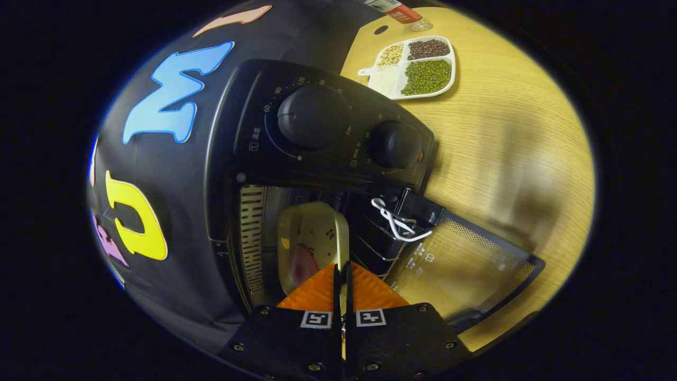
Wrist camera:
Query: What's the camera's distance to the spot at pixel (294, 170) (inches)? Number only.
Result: 3.6
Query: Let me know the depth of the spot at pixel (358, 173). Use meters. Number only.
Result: 0.118
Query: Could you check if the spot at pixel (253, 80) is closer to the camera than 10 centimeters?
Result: Yes.
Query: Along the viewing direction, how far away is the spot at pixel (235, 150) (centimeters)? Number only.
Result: 6.9
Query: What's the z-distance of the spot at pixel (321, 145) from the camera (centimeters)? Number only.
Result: 8.6
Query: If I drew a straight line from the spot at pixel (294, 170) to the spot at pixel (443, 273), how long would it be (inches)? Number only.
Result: 7.3
